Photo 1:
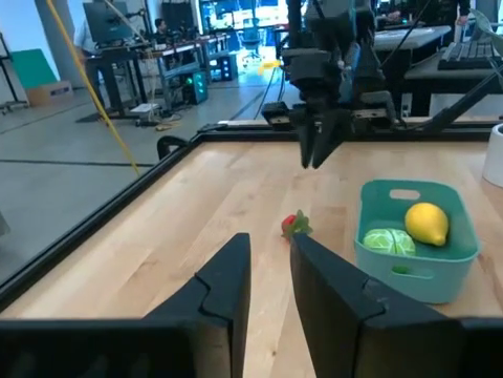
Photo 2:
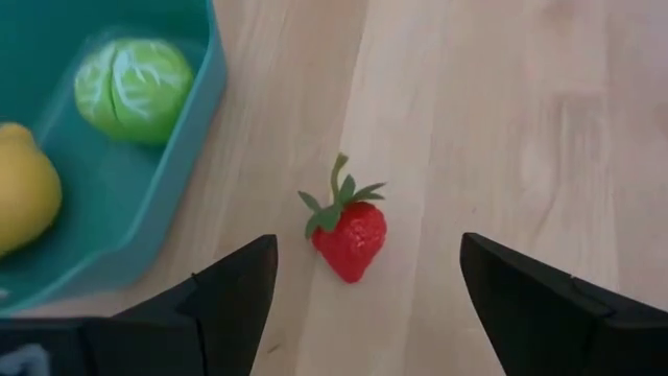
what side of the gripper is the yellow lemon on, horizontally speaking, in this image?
Left.
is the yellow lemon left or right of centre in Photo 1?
Right.
